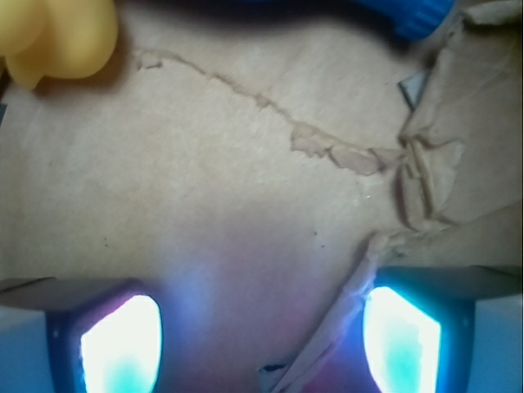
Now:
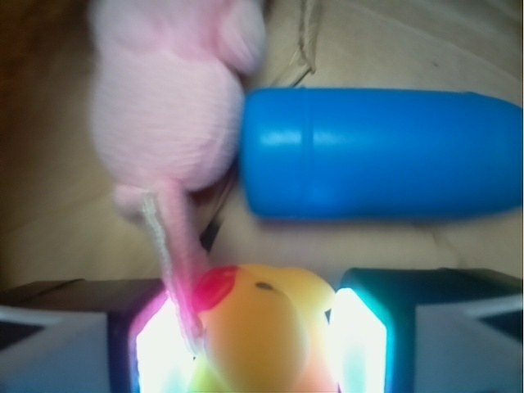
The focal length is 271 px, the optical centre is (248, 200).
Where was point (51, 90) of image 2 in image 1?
out of view
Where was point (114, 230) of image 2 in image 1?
out of view
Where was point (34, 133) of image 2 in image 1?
out of view
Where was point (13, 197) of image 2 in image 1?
out of view
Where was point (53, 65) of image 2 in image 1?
out of view
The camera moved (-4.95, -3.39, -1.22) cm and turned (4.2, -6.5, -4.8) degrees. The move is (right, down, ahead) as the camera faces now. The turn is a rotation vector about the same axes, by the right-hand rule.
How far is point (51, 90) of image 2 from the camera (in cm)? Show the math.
In image 1: out of view, so can't triangulate
Depth ~ 9.9 cm
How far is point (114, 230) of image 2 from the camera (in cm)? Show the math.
In image 1: out of view, so can't triangulate
Depth ~ 9.2 cm
